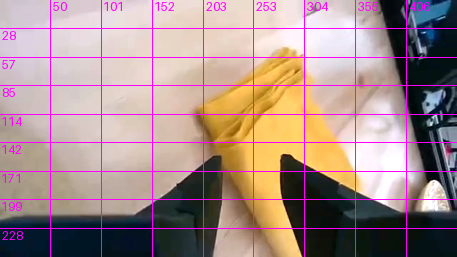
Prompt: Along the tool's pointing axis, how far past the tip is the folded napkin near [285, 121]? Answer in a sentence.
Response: The fingertips would draw even with the folded napkin near [285, 121] after a forward move of 2.4 inches.

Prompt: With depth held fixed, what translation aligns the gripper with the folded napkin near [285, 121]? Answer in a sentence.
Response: In the wrist camera view, aligning the jaws with the folded napkin near [285, 121] takes a move of 1.2 inches to the right and 0.1 inches up.

